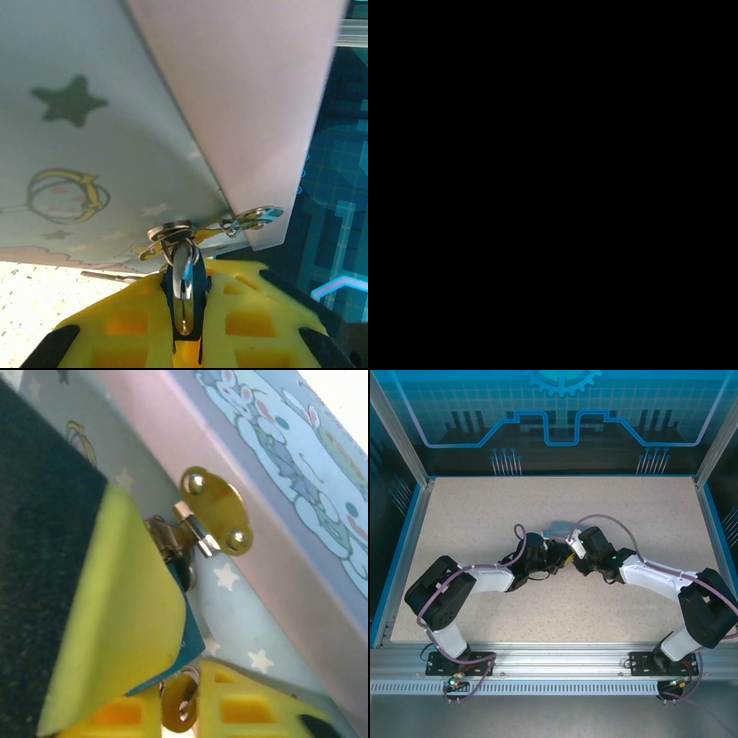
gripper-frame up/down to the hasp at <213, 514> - 2.1 inches up
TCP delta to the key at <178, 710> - 0.0 inches left, 0.0 inches down, 0.4 inches back
